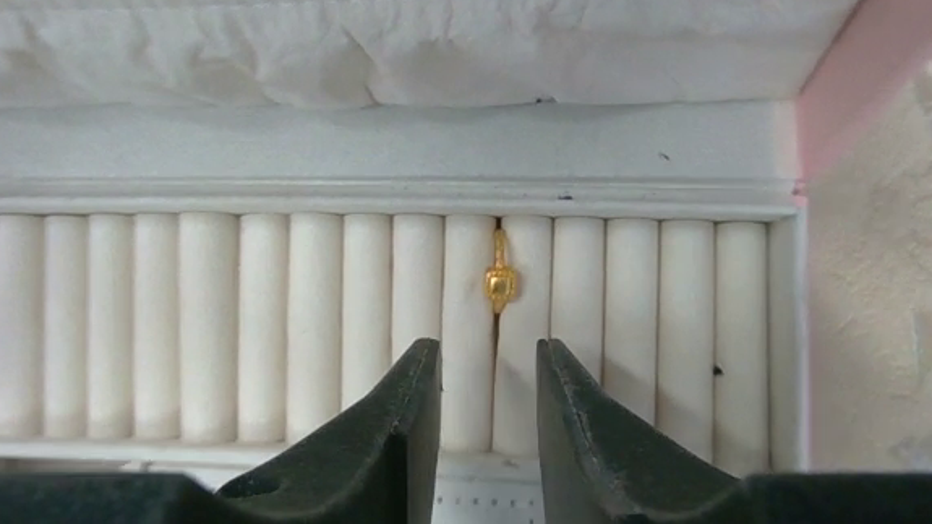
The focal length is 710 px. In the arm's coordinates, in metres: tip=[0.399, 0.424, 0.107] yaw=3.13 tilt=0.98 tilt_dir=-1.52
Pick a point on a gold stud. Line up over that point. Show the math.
Gold stud: pixel (503, 278)
Where the gripper would land: (497, 352)
Offset right in the picture ≈ 0.002 m
Offset up in the picture ≈ 0.018 m
Picture right, in the arm's axes = (cos(yaw), sin(yaw)) = (cos(3.13), sin(3.13)) = (-1.000, 0.012)
Picture up, in the arm's axes = (-sin(yaw), cos(yaw)) = (-0.012, -1.000)
Move = offset right × picture right + offset up × picture up = 0.002 × (-1.000, 0.012) + 0.018 × (-0.012, -1.000) = (-0.002, -0.018) m
Goal = tip + move = (0.399, 0.424) + (-0.002, -0.018) = (0.397, 0.406) m
Length of the move = √((-0.002)² + (-0.018)²) = 0.018 m
Already lined up (within 0.02 m)? 0.018 < 0.02, so yes
